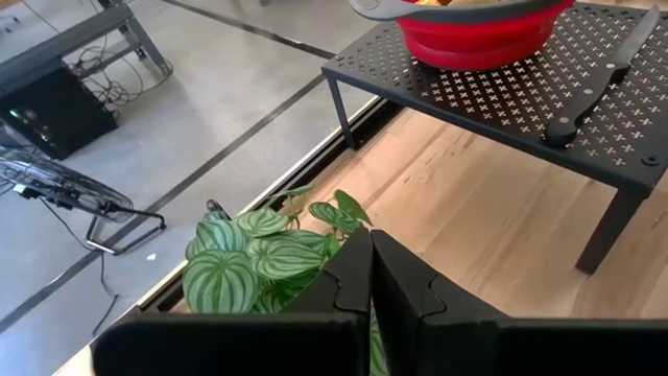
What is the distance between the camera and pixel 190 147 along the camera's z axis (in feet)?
6.82

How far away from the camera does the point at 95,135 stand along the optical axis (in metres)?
2.40

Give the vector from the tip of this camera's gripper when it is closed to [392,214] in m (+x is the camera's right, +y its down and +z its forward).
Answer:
(0.058, 0.010, 0.298)

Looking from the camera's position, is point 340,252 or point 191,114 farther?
point 191,114

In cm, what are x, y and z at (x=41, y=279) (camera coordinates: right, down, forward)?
(-147.8, 44.5, 167.4)

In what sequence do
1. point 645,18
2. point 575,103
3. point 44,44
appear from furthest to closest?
point 44,44, point 645,18, point 575,103

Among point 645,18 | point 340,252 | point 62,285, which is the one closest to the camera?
point 340,252

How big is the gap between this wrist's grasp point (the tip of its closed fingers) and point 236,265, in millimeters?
158

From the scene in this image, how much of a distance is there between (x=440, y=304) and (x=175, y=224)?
6.006 ft

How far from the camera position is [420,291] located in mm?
65

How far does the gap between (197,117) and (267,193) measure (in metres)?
2.07

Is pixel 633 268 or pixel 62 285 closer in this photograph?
pixel 633 268

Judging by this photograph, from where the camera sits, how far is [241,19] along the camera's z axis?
10.395ft

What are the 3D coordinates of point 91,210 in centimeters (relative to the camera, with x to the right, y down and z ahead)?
(-105.1, 8.5, 143.6)

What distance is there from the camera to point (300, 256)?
10.18 inches

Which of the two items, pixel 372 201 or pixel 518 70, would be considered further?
pixel 372 201

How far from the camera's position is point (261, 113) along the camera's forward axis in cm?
213.1

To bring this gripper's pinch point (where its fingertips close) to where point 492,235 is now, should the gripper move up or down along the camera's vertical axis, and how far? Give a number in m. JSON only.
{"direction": "down", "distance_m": 0.029}

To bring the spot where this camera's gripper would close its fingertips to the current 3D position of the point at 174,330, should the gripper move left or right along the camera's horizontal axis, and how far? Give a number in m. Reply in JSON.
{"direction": "left", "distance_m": 0.027}

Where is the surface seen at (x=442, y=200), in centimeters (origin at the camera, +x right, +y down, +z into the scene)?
(12.6, 1.1, 40.4)

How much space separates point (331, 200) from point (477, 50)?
0.24m

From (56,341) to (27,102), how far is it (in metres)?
1.55

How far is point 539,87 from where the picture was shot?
0.29 m

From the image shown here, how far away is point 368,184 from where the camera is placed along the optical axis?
444 millimetres

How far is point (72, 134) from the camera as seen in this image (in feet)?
7.59

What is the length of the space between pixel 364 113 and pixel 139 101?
2.69 metres

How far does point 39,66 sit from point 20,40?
0.77 m
